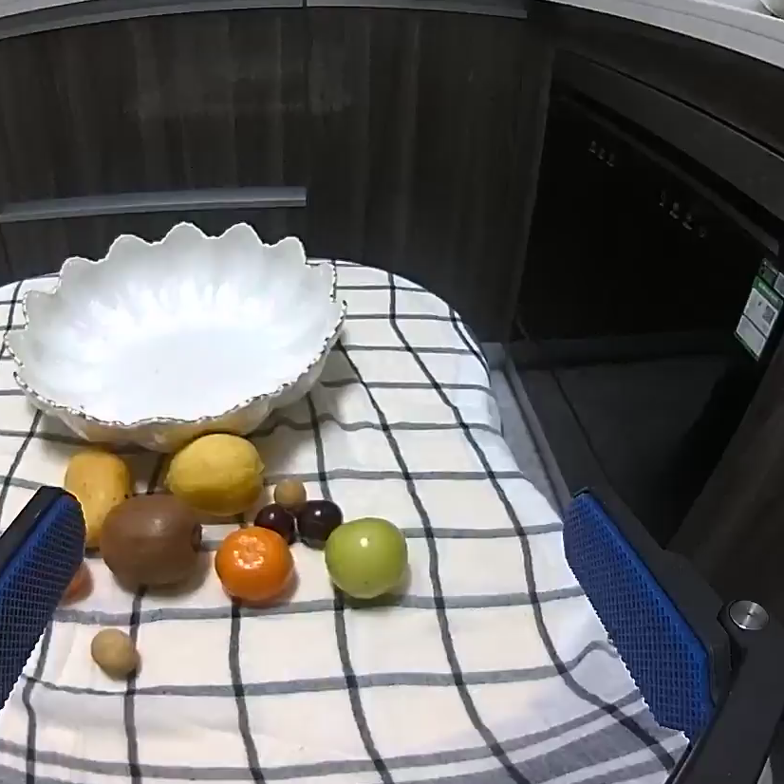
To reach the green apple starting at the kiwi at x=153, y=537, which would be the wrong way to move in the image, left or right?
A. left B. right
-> A
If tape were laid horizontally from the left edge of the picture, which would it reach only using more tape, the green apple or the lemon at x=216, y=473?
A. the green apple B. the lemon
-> A
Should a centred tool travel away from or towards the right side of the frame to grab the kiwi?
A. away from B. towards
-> A
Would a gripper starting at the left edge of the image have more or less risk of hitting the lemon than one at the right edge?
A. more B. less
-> A
